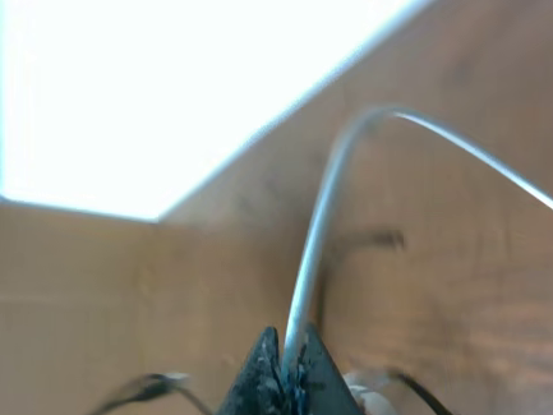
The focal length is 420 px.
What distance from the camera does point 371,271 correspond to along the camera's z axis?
0.42 m

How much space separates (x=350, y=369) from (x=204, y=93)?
38.9 centimetres

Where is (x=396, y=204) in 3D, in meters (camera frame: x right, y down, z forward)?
(0.118, -0.003, 0.406)

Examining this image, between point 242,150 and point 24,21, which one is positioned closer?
point 24,21

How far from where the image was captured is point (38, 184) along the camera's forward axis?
0.89 m

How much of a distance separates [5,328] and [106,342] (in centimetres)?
21.4

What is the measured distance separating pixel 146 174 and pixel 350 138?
0.49 metres

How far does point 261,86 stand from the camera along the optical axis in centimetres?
54.2

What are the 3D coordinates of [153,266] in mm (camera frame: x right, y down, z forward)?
(-317, 152, 1071)

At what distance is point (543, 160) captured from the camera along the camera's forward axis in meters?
0.29

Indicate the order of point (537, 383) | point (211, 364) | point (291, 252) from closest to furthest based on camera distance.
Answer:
point (537, 383) < point (291, 252) < point (211, 364)

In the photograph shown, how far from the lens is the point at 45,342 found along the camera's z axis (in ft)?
3.02

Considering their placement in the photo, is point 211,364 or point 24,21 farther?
point 211,364

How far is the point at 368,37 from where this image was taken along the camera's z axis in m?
0.46

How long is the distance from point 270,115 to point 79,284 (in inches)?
26.49

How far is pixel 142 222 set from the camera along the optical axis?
1.10 m

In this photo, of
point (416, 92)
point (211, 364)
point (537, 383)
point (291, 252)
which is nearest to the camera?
point (537, 383)

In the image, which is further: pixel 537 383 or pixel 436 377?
pixel 436 377

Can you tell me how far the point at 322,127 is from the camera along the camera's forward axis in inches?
21.00

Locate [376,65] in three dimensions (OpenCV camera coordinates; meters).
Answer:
(0.112, -0.159, 0.465)

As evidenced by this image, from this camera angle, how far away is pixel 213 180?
816mm

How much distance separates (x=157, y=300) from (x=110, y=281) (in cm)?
13.6

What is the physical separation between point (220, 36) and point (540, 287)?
1.271 feet
